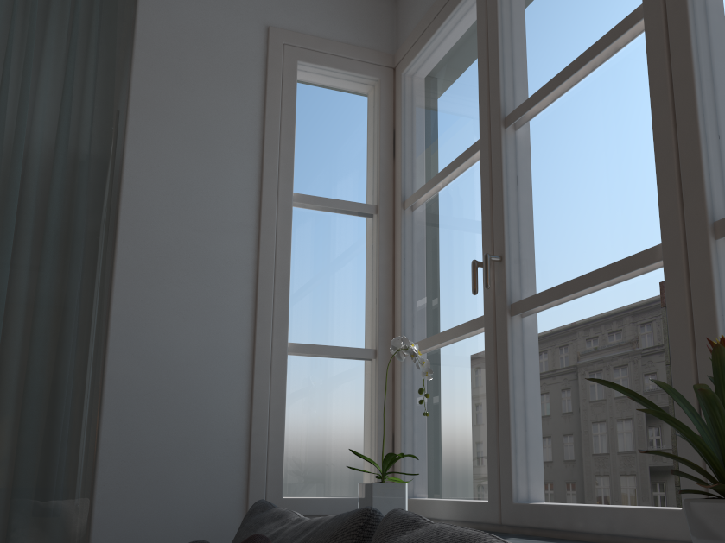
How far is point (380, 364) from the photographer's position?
8.60 feet

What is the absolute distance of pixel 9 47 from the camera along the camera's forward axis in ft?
8.07

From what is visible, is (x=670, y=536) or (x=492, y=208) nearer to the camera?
(x=670, y=536)

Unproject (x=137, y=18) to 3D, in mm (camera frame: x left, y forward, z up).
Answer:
(754, 2637, 848)

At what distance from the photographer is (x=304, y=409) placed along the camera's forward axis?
2974 centimetres

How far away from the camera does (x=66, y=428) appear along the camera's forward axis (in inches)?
87.7

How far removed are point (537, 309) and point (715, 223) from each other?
59.4 ft

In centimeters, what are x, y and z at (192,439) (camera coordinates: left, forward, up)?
(52, 234, -52)

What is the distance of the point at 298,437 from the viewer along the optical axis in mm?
29420

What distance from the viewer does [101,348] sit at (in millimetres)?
2320

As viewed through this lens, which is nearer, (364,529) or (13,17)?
(364,529)

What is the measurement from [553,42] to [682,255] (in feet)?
86.3

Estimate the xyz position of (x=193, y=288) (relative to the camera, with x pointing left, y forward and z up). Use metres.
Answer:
(0.54, 2.47, -0.06)

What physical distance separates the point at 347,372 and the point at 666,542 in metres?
29.4

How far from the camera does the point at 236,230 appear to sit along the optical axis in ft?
8.43

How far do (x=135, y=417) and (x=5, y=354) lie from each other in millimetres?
407

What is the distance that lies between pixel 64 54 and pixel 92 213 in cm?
54

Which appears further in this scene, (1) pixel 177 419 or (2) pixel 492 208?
(1) pixel 177 419

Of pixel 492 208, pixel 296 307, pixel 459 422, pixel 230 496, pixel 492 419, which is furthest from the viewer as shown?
pixel 296 307

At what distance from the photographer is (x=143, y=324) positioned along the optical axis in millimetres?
2381

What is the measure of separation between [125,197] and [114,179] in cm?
7

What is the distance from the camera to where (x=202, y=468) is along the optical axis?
7.65 feet

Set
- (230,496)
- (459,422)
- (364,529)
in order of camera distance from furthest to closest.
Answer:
1. (459,422)
2. (230,496)
3. (364,529)
